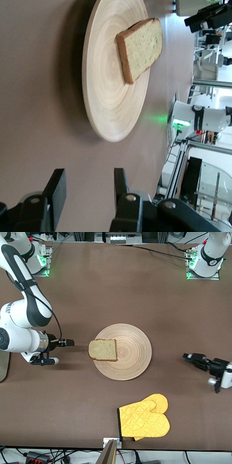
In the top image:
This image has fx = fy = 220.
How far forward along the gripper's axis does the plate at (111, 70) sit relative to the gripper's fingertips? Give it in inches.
11 inches

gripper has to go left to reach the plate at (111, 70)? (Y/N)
N

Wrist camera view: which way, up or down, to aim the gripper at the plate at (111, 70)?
Up

